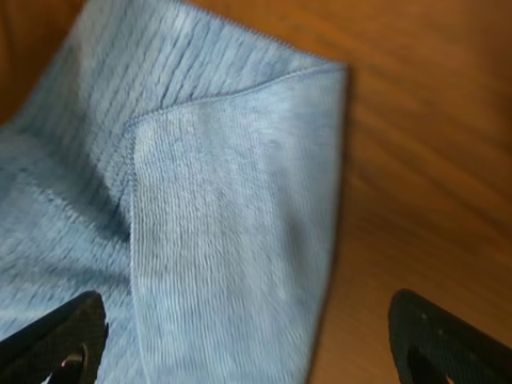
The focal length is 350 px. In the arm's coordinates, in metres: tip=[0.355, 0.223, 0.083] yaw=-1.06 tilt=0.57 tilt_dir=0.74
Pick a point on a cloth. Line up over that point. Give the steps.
Cloth: pixel (146, 192)
Going straight down, the gripper lands at: (268, 276)
Offset right in the picture ~ -0.070 m
Offset up in the picture ~ 0.047 m
Picture right, in the arm's axes = (cos(yaw), sin(yaw)) = (cos(-1.06), sin(-1.06)) = (0.489, -0.872)
Picture up, in the arm's axes = (-sin(yaw), cos(yaw)) = (0.872, 0.489)
Move = offset right * picture right + offset up * picture up = -0.070 * (0.489, -0.872) + 0.047 * (0.872, 0.489) = (0.007, 0.084) m
Target = tip + move = (0.355, 0.223) + (0.007, 0.084) = (0.362, 0.307) m
Length of the move = sqrt(0.007**2 + 0.084**2) = 0.084 m
Lined up before the move (within 0.02 m)? 0.084 >= 0.02, so no
